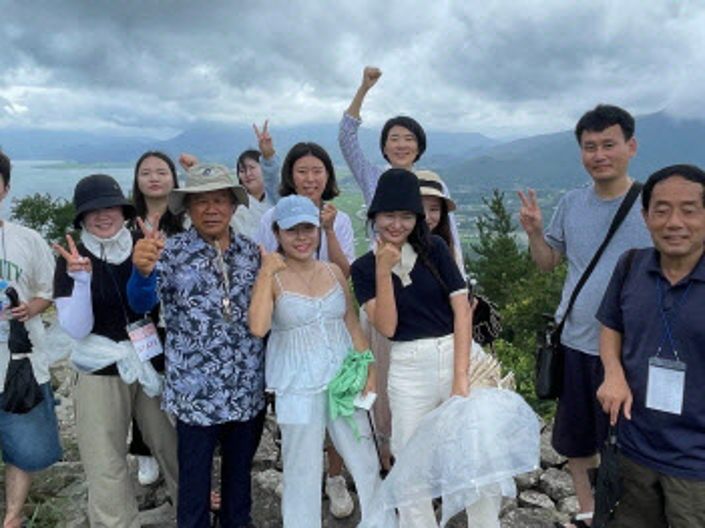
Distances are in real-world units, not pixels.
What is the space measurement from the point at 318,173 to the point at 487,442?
219 cm

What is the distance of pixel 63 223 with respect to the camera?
103ft

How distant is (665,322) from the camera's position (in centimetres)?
251

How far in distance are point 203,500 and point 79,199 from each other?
75.0 inches

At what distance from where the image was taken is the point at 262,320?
313 cm

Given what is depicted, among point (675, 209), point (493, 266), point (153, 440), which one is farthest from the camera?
point (493, 266)

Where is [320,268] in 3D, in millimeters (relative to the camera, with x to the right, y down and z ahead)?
(-193, 24, 3424)

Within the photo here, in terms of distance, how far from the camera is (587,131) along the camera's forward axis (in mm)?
3155

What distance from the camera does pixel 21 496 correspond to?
3911 mm

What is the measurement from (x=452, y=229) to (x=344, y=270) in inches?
31.0

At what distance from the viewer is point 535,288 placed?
2344cm

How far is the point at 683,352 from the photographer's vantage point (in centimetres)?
245

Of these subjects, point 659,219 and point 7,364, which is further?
point 7,364

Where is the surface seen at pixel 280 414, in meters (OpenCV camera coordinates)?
(-0.42, 0.87, 3.36)

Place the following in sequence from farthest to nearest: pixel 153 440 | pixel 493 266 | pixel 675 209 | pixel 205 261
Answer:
1. pixel 493 266
2. pixel 153 440
3. pixel 205 261
4. pixel 675 209

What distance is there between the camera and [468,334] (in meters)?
3.31

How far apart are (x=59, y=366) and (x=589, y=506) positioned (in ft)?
24.0

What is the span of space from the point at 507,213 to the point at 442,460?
2647 centimetres

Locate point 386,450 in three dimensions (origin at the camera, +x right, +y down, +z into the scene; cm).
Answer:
(25, 138, 430)

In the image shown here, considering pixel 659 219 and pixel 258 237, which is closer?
pixel 659 219

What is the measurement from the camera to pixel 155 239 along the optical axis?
10.0 ft

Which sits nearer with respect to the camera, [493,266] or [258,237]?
[258,237]

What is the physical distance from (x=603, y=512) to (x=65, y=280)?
120 inches
